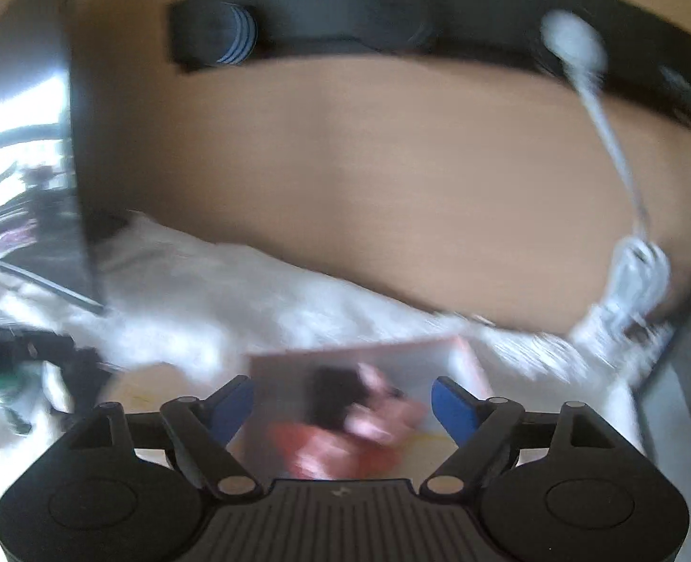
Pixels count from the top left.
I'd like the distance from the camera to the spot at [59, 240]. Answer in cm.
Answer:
The spot at [59, 240] sits about 27.2 cm away.
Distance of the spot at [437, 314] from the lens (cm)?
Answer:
It's about 31.3 cm away.
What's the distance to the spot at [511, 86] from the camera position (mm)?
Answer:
200 mm or so.
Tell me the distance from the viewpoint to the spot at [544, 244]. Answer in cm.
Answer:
That's 25.0 cm.
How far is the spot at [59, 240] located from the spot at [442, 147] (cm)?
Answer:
Best guess: 37.1 cm.
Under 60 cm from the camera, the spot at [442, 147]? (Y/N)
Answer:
Y
